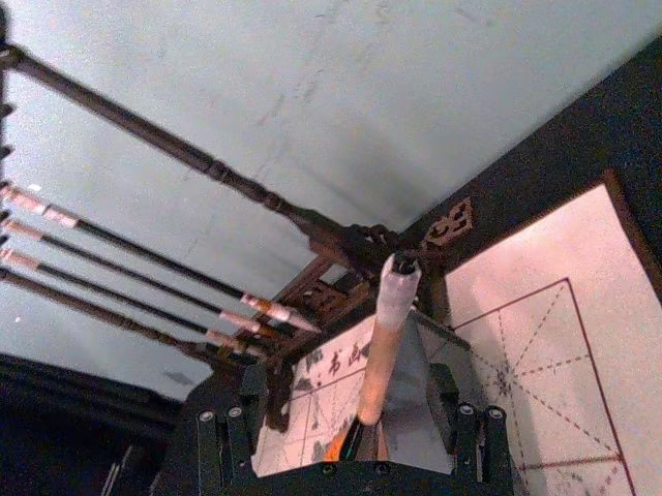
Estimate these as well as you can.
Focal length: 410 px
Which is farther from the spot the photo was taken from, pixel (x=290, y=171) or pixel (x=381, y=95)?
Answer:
Pixel (x=290, y=171).
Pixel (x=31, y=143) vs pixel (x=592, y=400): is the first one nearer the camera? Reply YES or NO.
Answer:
NO.
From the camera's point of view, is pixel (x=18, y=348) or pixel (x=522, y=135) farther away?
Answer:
Pixel (x=18, y=348).
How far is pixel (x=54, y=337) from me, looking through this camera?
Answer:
32.0 inches.
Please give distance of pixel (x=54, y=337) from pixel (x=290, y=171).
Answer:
27.8 inches.
